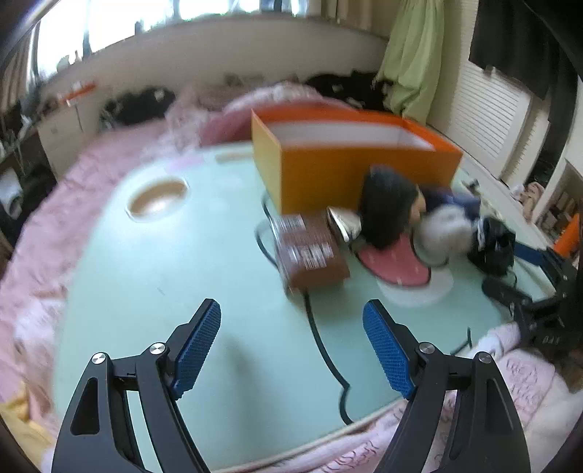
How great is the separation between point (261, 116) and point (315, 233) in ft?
0.546

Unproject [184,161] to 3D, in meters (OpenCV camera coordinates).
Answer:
(-0.149, -0.118, 0.278)

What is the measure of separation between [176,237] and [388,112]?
130.4 centimetres

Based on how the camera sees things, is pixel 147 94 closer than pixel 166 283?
No

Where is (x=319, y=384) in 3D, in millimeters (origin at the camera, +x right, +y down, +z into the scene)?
(15, 75, 103)

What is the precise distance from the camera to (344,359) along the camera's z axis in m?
0.113

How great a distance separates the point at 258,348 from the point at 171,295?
7.1 centimetres

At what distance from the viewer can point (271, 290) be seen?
0.144 m

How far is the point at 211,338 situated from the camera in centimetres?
9.6

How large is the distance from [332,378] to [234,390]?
0.174ft

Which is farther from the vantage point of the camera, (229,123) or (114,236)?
(229,123)

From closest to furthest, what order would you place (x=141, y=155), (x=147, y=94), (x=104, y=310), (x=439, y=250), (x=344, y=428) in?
(x=344, y=428), (x=104, y=310), (x=439, y=250), (x=141, y=155), (x=147, y=94)

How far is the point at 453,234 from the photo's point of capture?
14.8 cm

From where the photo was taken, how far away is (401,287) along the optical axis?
0.147 meters

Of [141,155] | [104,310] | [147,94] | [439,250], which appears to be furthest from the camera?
[147,94]

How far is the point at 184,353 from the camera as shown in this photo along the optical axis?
68 millimetres

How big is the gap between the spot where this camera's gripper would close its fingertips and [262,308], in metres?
0.018

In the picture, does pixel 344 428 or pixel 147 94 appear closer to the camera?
pixel 344 428

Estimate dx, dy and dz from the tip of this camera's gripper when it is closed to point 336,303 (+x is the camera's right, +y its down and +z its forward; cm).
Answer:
(3.0, 0.3, 0.8)

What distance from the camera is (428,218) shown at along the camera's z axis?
0.171 metres

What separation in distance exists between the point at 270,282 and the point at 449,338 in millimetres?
133

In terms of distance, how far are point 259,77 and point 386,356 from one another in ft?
4.685

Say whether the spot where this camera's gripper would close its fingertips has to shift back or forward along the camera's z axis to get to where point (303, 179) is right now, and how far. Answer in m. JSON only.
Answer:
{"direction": "forward", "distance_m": 0.036}

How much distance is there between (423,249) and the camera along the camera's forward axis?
6.84 inches

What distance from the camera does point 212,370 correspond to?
0.105 m

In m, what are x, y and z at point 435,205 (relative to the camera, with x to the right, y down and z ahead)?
(0.149, -0.041, 0.194)

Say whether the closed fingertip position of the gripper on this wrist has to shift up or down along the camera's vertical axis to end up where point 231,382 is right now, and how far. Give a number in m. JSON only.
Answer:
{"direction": "down", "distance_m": 0.039}
